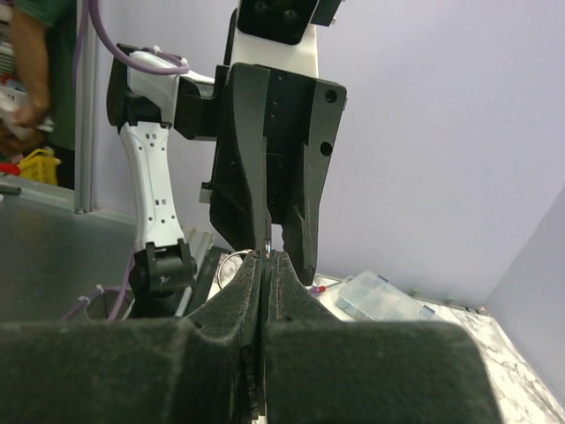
Tell me how far into the scene pixel (482, 230) sits, measured from the camera. Report lengths in cm. Return JSON.
Answer: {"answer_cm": 83.7}
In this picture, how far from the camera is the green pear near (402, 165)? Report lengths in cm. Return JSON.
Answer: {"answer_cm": null}
The box near (380, 299) to pixel (72, 306), how far? Report lengths in cm. Return JSON.
Answer: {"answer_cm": 58.5}
Work out how far pixel (275, 222) is from the camera's viewpoint. Report lengths in cm. Return JSON.
Answer: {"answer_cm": 23.6}
